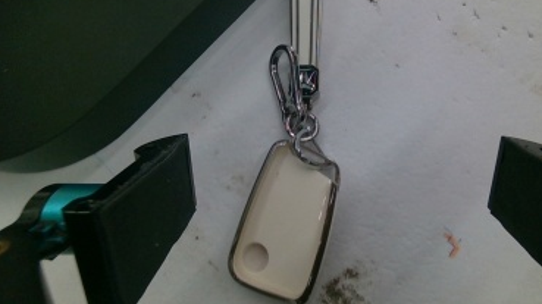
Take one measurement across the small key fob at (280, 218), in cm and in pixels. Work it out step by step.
Physical size ≈ 4.1 cm
Edges: (245, 207), (328, 234)
Apparent size = √((328 − 245)² + (234 − 207)²) = 87 px
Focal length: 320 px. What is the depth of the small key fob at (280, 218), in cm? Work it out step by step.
Distance = focal length × physical size / apparent size = 320 × 4.1 / 87 = 15.1 cm
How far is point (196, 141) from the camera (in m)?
0.173
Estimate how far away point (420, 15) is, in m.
0.182
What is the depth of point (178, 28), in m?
0.159
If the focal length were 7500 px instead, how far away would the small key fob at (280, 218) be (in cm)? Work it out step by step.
Distance = focal length × physical size / apparent size = 7500 × 4.1 / 87 = 353.4 cm
